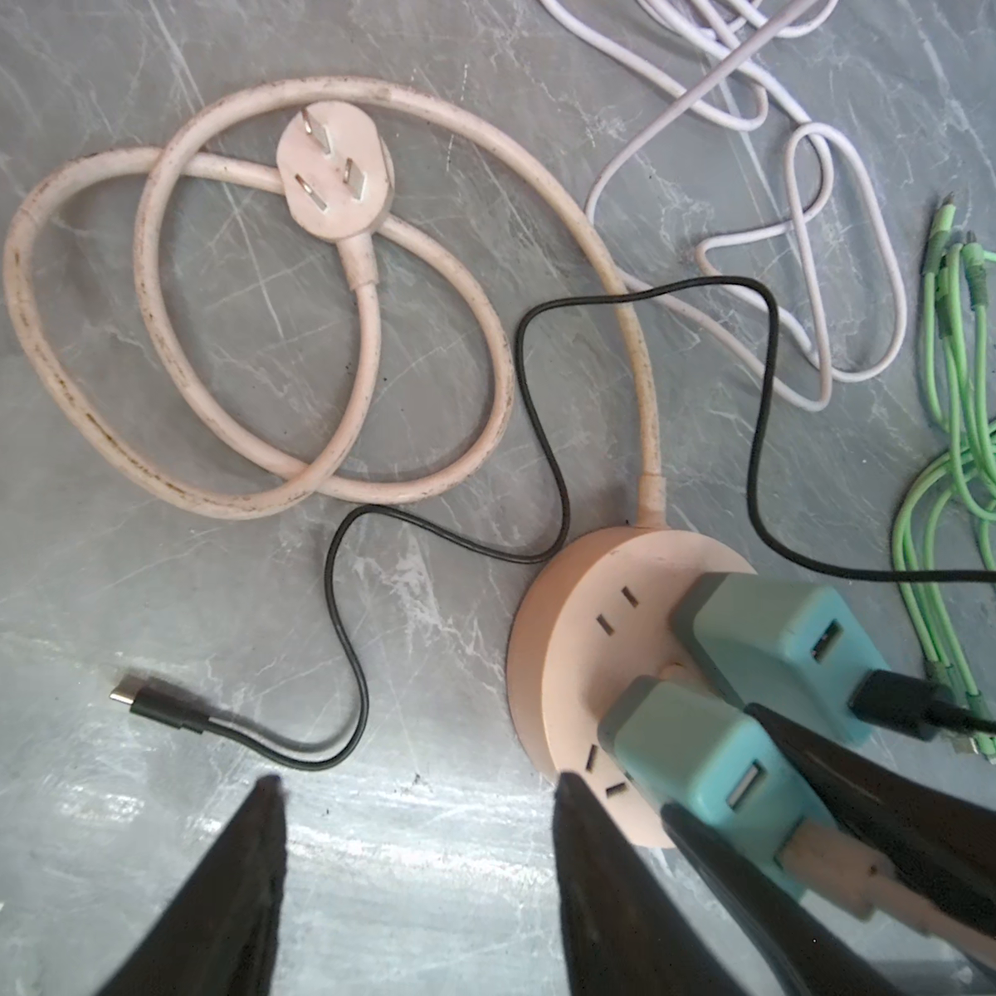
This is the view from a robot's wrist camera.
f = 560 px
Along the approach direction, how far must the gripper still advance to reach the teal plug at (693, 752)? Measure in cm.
Roughly 3.2 cm ahead of the tips.
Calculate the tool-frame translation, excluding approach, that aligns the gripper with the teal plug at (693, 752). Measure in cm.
It's 6.7 cm right and 2.7 cm down.
